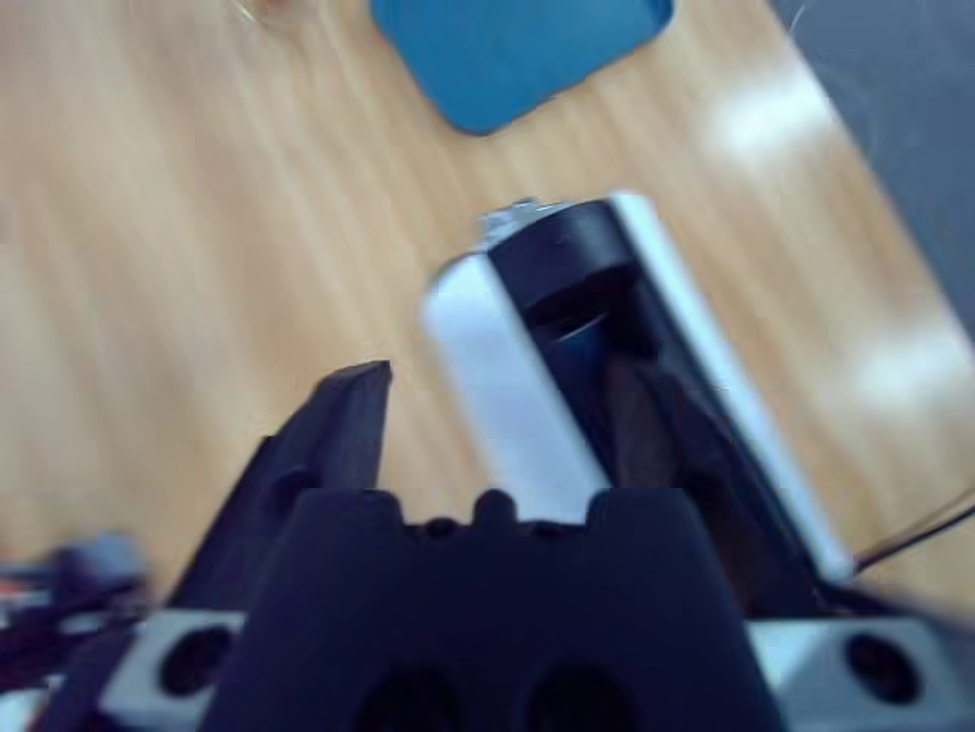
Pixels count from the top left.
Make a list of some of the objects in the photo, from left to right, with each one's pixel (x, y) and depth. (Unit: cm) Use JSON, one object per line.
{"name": "blue plastic tray", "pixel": [485, 64], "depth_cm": 38.5}
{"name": "black and white device", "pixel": [654, 554], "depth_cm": 5.2}

